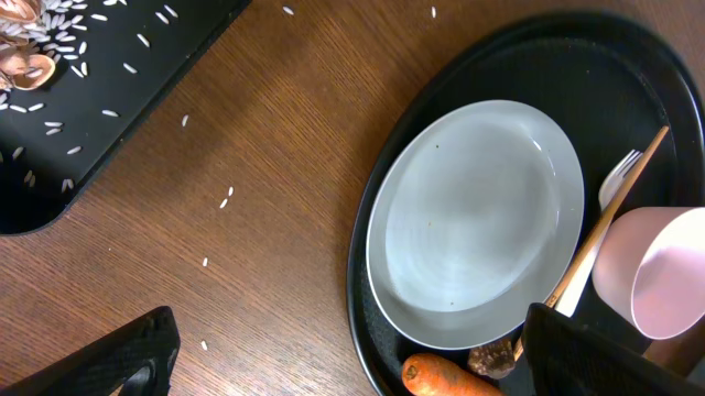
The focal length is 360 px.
Prompt: What left/right and up/down correction puts the orange carrot dead ahead of the jaws (centimeters)? Roughly is fine.
Response: 6 centimetres to the right, 16 centimetres down

Prompt: Is the white plate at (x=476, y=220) left or right of the robot hand?
Response: Right

Prompt: Estimate the gripper-frame move that brings the fingertips to the shallow black tray at (x=578, y=65). Report lengths in centimeters. Roughly is fine.
Response: 18 centimetres to the right, 4 centimetres up, 22 centimetres forward

Prompt: With 10 centimetres more along my pointing direction, would I still be short of the white plate? Yes or no?
Response: Yes

Prompt: Would the orange carrot remain out ahead of the end effector after it moves 5 centimetres forward? Yes or no?
Response: Yes

